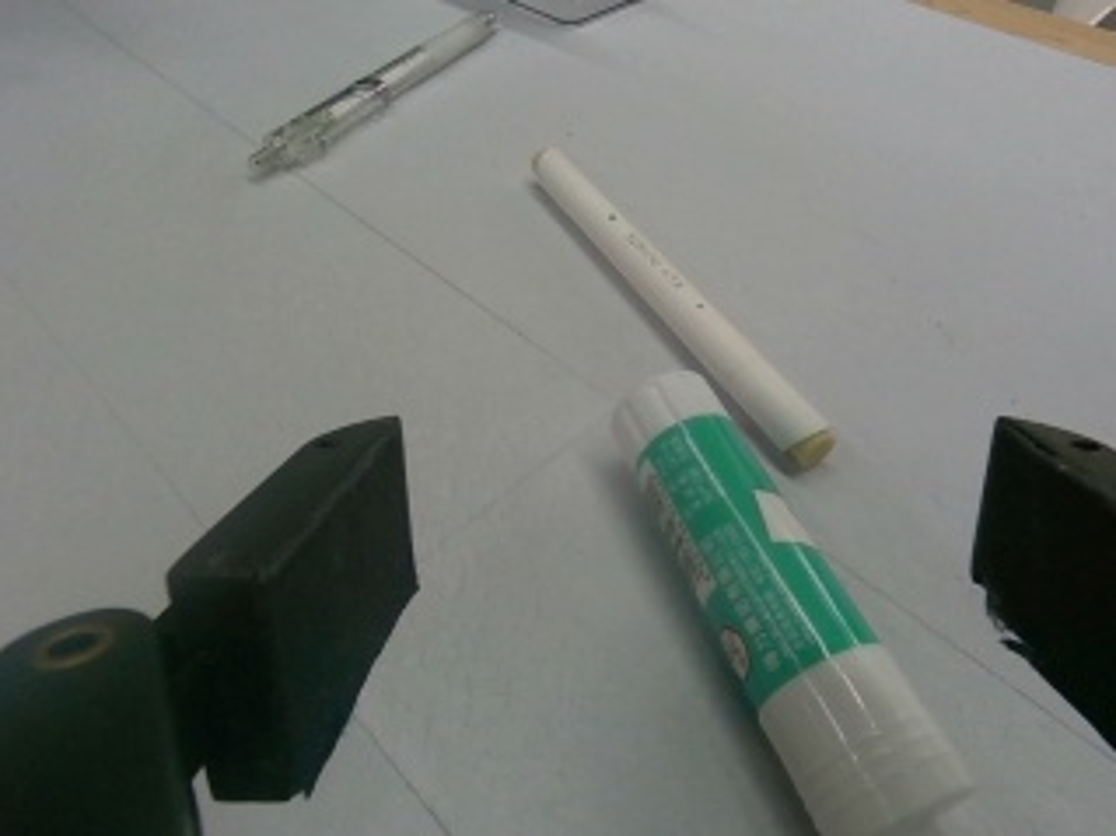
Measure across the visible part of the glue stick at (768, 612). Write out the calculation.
Actual size: about 2.5 cm
Edges: (719, 646), (832, 570)
Size in the image = sqrt((832 - 719)^2 + (646 - 570)^2) = 136 px
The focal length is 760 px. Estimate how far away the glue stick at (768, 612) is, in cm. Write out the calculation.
Distance = focal length * actual size / size in the image = 760 * 2.5 / 136 = 14.0 cm
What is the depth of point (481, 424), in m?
0.193
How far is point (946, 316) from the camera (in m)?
0.224
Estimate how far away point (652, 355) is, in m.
0.210
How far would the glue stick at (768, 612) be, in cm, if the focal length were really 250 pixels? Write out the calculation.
Distance = focal length * actual size / size in the image = 250 * 2.5 / 136 = 4.6 cm
